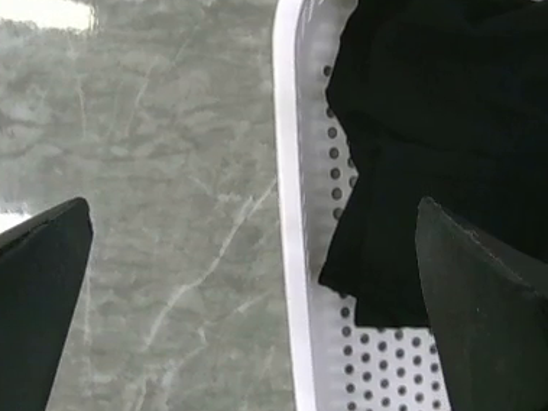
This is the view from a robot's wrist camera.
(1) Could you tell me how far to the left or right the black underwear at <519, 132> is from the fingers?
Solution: 14.3 cm right.
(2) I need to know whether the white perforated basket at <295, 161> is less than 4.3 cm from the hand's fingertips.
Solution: No.
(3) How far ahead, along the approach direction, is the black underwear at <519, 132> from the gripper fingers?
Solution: 12.6 cm.
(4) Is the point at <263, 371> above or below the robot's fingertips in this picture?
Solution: Below.
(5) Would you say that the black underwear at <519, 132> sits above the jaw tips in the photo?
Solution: Yes.
